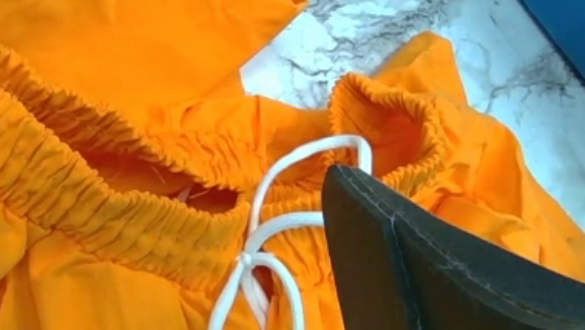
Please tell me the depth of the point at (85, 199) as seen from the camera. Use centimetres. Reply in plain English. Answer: 23.1 cm, roughly.
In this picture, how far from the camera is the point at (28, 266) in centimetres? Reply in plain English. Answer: Its depth is about 25.0 cm.
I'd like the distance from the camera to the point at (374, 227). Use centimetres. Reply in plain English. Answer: Roughly 11.9 cm.
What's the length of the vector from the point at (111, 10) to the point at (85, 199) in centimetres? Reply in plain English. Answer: About 10.7 cm.
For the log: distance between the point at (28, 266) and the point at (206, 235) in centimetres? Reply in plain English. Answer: Straight line: 7.0 cm.
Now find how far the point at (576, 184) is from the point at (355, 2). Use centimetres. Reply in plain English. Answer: It's about 20.1 cm.
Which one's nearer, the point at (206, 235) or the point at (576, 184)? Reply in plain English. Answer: The point at (206, 235) is in front.
